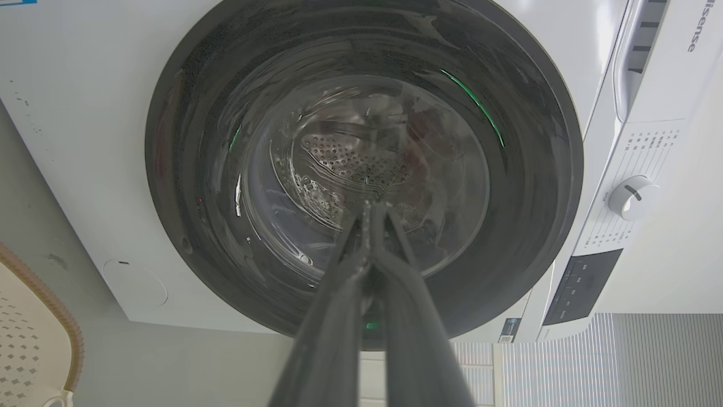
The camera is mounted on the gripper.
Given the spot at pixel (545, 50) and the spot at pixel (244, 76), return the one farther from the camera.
The spot at pixel (244, 76).
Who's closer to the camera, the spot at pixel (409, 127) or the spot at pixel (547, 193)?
The spot at pixel (547, 193).
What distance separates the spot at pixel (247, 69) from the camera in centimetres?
32.7 cm.
